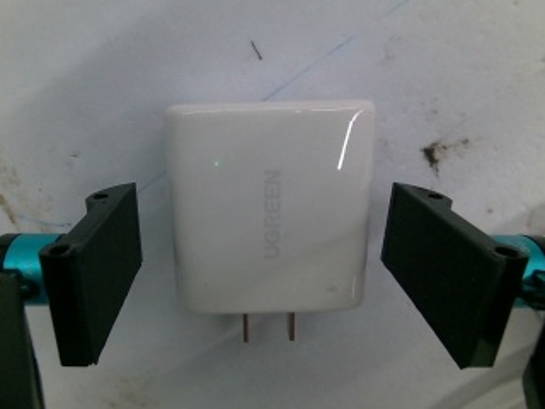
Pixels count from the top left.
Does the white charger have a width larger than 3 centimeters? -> yes
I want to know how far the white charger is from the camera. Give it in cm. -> about 7.7 centimeters
